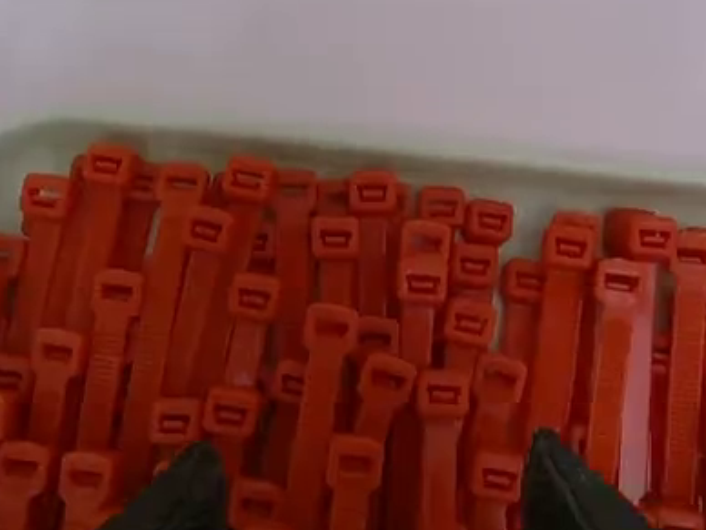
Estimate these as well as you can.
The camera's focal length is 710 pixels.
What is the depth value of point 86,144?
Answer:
It's about 0.142 m away.
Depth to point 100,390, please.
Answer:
Depth: 0.132 m.
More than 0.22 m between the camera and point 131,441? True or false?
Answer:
False
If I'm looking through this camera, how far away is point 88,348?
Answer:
Somewhere near 0.134 m.
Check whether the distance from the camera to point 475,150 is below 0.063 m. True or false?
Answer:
False
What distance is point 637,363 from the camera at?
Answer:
Point 637,363 sits about 0.133 m away.
